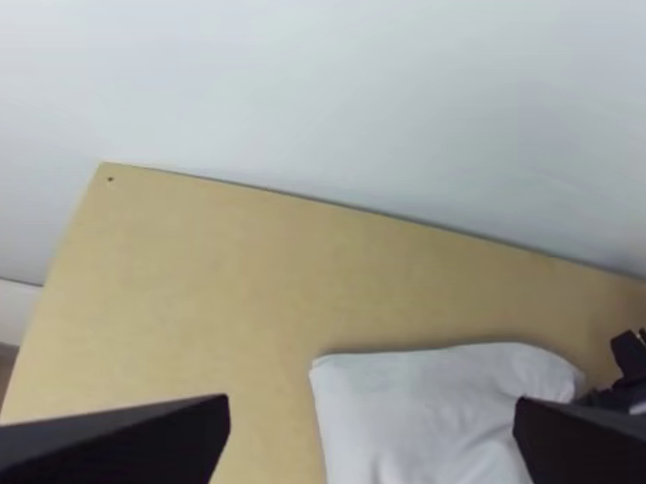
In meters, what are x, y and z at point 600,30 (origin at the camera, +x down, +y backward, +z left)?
(-0.220, -0.395, -0.268)

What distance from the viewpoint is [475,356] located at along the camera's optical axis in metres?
0.48

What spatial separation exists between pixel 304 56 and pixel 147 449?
1.455 feet

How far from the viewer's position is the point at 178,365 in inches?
17.11

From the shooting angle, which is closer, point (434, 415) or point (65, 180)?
point (434, 415)

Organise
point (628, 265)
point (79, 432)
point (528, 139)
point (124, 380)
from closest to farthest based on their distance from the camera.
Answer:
point (79, 432)
point (124, 380)
point (528, 139)
point (628, 265)

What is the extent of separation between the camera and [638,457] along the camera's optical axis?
5.4cm

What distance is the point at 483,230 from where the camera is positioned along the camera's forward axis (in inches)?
25.46

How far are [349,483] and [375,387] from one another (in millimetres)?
97

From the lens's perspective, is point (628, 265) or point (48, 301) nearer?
point (48, 301)

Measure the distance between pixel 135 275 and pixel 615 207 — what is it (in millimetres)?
614

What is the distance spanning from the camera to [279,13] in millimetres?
421

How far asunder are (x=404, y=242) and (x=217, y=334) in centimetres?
25.5

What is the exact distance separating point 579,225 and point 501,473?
1.237 ft

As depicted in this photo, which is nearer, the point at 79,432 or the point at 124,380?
the point at 79,432

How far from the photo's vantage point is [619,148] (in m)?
0.51

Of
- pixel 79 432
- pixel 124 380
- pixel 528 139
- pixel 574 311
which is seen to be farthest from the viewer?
pixel 574 311

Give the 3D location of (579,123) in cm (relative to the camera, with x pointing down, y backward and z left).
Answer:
(-14.2, -48.9, -28.7)

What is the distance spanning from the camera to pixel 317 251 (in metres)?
0.55

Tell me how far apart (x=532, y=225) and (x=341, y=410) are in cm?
38.5

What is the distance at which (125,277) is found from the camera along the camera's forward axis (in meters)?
0.48

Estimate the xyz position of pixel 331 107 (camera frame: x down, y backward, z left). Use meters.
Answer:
(-0.144, -0.507, -0.007)

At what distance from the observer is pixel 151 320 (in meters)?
0.46
